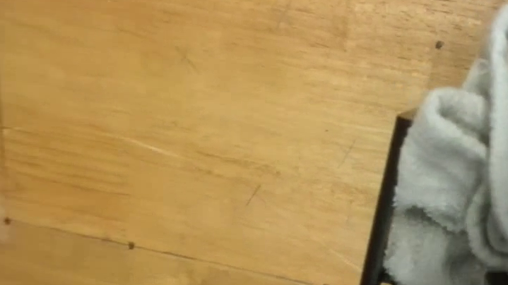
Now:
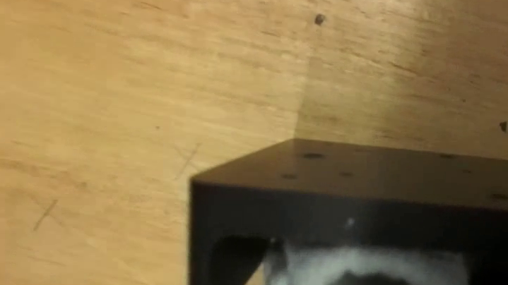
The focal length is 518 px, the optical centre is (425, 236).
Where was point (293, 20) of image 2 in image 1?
[419, 47]
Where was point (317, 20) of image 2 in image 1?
[437, 46]
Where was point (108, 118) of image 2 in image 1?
[293, 126]
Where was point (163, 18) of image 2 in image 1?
[330, 53]
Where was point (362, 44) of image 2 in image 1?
[470, 60]
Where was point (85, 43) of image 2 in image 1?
[279, 75]
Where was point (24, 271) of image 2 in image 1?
[239, 235]
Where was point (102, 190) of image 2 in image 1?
[290, 176]
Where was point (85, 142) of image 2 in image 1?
[278, 144]
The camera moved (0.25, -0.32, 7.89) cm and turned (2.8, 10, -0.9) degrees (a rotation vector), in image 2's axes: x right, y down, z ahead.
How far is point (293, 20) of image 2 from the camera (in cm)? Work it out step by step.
Match in image 1: (419, 47)
Lens distortion: small
Without the rotation = (419, 47) rotated by (-2.8, -10, 0.9) degrees = (331, 72)
Parallax in y = 72 - 20 = 52 px
Pixels from centre = 72 - 236 = -164 px
Depth = (focal length * move down - pixels from centre * move ahead) / parallax = (518 * (-0.32) - (-164) * 7.89) / 52 = (-165.76 - (-1293.96)) / 52 = 1128.2 / 52 = 21.7 cm
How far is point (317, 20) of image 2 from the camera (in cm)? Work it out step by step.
Match in image 1: (437, 46)
Lens distortion: small
Without the rotation = (437, 46) rotated by (-2.8, -10, 0.9) degrees = (349, 72)
Parallax in y = 72 - 20 = 52 px
Pixels from centre = 72 - 236 = -164 px
Depth = (focal length * move down - pixels from centre * move ahead) / parallax = (518 * (-0.32) - (-164) * 7.89) / 52 = (-165.76 - (-1293.96)) / 52 = 1128.2 / 52 = 21.7 cm
